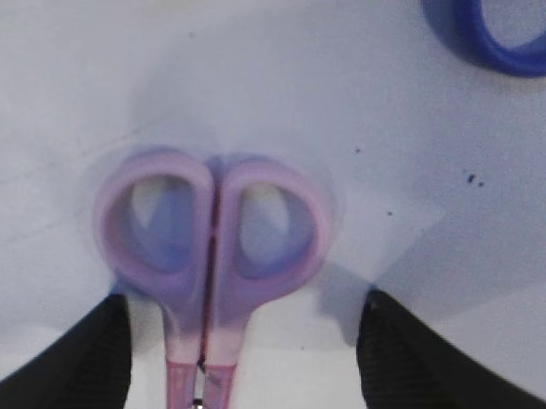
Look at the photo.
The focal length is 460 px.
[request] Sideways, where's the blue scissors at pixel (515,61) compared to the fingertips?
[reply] 0.052 meters to the right
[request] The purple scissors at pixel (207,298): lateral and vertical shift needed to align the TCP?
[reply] 0.008 meters to the left; 0.008 meters up
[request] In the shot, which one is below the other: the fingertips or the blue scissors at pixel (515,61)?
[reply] the fingertips
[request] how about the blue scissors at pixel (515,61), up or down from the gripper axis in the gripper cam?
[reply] up
